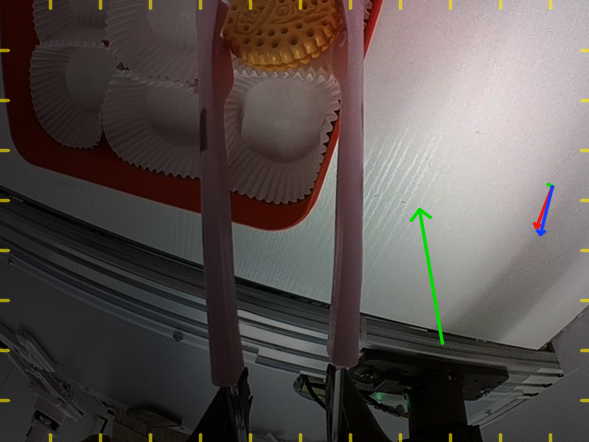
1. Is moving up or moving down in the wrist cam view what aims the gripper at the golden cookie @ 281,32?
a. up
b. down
a. up
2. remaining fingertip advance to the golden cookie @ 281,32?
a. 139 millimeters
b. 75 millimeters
b. 75 millimeters
